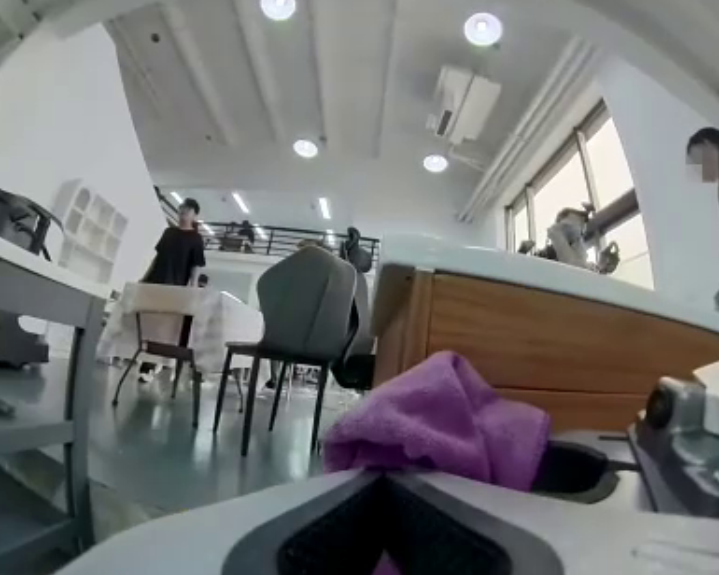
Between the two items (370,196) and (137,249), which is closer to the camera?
(137,249)

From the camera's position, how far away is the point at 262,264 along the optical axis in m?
6.272

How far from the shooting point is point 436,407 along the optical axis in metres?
0.095

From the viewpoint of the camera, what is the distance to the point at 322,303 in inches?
43.87

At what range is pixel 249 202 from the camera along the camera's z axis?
6317mm

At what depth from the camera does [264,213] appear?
6.519m

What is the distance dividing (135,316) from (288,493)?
1.739 meters

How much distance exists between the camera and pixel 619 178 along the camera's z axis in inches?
110.15

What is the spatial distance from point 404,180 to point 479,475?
6662mm

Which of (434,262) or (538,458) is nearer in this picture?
(538,458)

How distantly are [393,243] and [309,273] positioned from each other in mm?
918

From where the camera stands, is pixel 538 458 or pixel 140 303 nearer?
pixel 538 458

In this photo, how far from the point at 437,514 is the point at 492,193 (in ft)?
22.303

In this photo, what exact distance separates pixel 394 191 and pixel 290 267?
5.749 meters

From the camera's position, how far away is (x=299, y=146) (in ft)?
18.541

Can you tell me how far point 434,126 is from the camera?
492.5 cm

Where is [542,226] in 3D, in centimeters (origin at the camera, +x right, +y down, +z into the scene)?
(331.0, -120.7, 460.5)

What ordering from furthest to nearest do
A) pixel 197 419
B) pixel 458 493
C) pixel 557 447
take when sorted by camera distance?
pixel 197 419
pixel 557 447
pixel 458 493

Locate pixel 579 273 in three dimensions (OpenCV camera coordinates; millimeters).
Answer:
(169, -16, 184)

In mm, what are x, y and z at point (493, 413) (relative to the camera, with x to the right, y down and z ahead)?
(63, 59, 115)

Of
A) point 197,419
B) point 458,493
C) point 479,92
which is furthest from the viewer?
point 479,92

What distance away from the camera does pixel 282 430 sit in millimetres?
1373

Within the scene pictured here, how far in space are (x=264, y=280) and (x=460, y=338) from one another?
3.106ft
